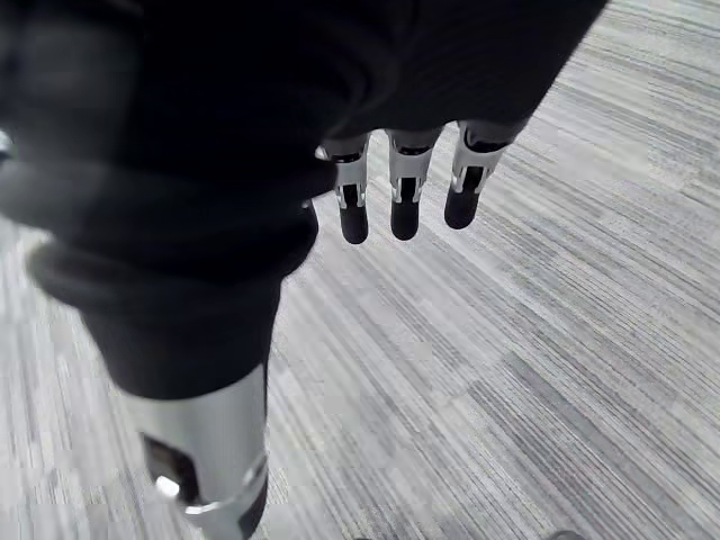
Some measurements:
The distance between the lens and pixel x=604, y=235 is 0.58 meters.
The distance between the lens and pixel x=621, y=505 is 0.42 meters.
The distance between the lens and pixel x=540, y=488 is 0.45 meters.
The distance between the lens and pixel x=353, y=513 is 0.50 meters.
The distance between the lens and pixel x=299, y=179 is 0.06 meters.
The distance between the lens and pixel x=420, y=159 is 0.15 meters.
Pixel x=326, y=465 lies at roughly 0.54 meters from the camera.
